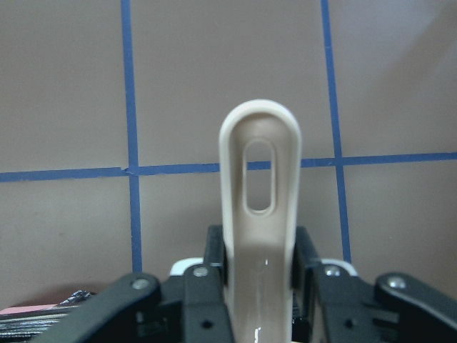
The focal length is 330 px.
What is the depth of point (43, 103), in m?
0.332
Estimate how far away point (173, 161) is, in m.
0.348
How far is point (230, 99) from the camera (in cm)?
36.2
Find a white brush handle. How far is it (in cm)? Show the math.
Pixel: (259, 237)
Opposite edges: (223, 221), (295, 221)
Span in the image = 295 - 223 = 72 px
True span ≈ 3.1 cm
Distance = focal length * true span / span in the image = 330 * 3.1 / 72 = 14.2 cm
